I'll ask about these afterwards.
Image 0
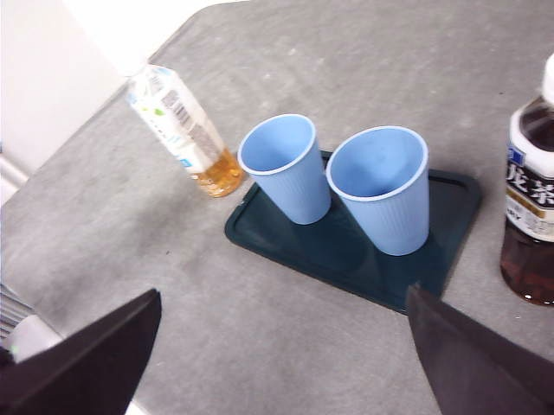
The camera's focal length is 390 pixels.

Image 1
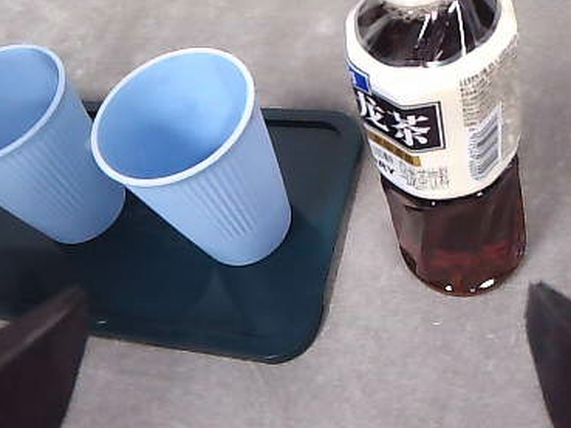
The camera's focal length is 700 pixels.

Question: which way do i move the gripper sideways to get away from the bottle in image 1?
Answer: Left.

